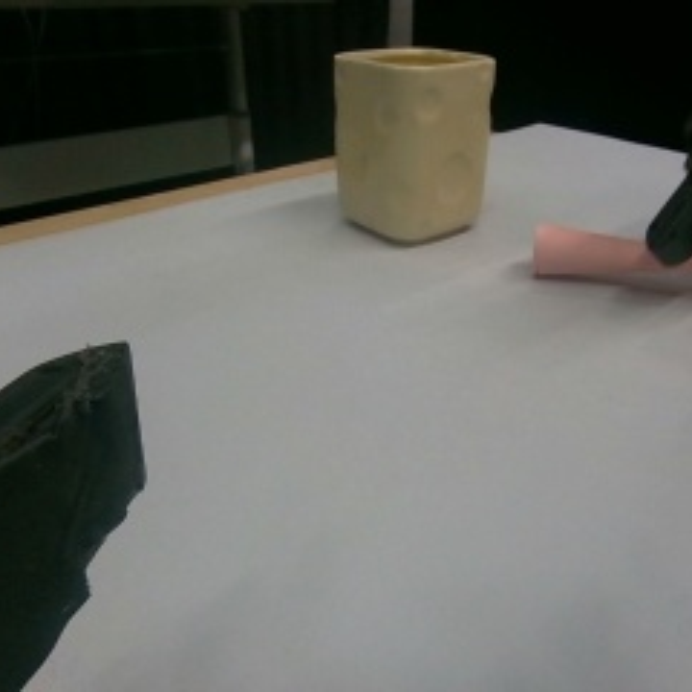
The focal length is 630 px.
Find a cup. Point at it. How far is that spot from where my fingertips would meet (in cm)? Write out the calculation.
Where the fingertips would meet: at (442, 388), depth ≈ 11.4 cm
Cup: at (413, 93), depth ≈ 35.8 cm
Ahead = object depth − fingertip depth = 35.8 − 11.4 = 24.4 cm
Right of the fingertips ≈ 0.4 cm
Down from the fingertips ≈ -15.3 cm
Straight-line distance = √(ahead² + right² + down²) = √(24.4² + 0.4² + (-15.3)²) = 28.8 cm
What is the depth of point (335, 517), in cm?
20.9
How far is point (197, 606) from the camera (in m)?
0.18
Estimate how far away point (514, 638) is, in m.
0.17
